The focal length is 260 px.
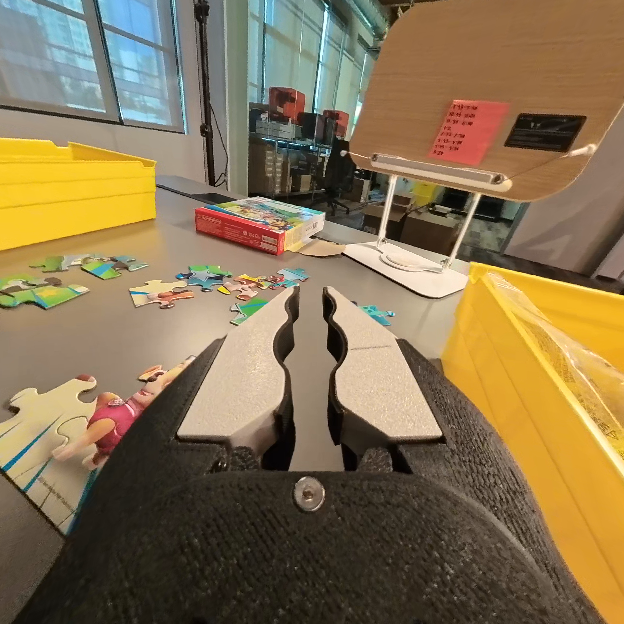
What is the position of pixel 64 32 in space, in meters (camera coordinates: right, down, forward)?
(-1.968, -2.221, 2.080)

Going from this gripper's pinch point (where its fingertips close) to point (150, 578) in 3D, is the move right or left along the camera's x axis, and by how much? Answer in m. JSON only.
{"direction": "left", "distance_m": 0.025}

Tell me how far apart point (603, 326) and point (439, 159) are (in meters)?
0.308

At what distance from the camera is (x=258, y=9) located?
327.0 centimetres

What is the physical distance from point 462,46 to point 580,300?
40.1cm

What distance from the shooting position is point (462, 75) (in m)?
0.376

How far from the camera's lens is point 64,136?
2.229 metres

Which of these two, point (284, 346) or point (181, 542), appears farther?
point (284, 346)

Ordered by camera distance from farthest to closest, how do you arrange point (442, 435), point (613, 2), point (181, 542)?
point (613, 2) → point (442, 435) → point (181, 542)

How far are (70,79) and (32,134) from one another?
58.9 centimetres

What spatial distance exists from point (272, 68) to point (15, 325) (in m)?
5.016

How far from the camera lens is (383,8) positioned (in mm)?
4135

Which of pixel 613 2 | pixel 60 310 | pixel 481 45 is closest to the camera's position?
pixel 60 310

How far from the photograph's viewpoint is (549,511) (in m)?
0.102

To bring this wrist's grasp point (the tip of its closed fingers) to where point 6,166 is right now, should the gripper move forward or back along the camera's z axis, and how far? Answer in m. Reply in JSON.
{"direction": "forward", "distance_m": 0.147}

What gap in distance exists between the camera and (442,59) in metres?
0.389

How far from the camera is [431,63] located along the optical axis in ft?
1.309

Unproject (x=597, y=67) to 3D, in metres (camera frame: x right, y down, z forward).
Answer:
(0.328, -0.281, 0.301)

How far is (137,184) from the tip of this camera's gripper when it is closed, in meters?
0.478

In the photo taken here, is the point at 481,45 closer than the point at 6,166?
No

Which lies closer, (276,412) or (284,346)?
(276,412)

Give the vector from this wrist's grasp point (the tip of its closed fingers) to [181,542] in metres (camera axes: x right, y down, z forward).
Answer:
(-0.022, 0.052, -0.109)

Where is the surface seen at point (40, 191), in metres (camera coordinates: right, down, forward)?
(-0.352, -0.155, 0.339)

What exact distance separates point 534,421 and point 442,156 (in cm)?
41.1

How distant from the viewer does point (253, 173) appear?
12.215 feet

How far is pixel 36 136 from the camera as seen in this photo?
2.093 meters

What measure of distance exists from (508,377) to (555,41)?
0.447 meters
